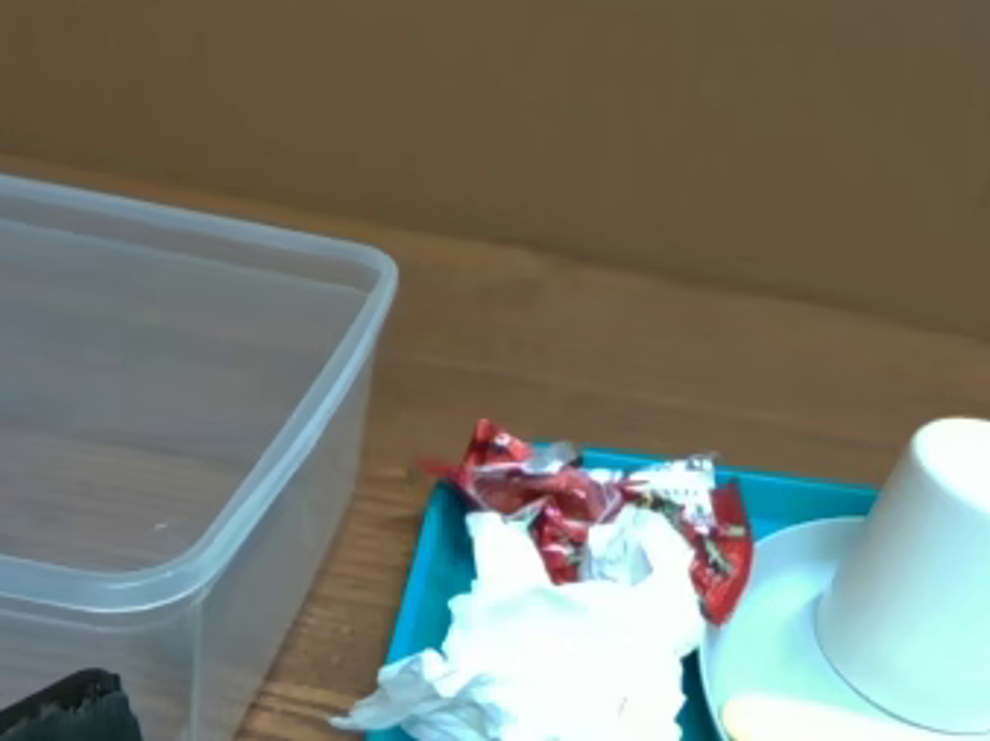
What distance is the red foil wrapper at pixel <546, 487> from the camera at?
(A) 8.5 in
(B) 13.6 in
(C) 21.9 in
B

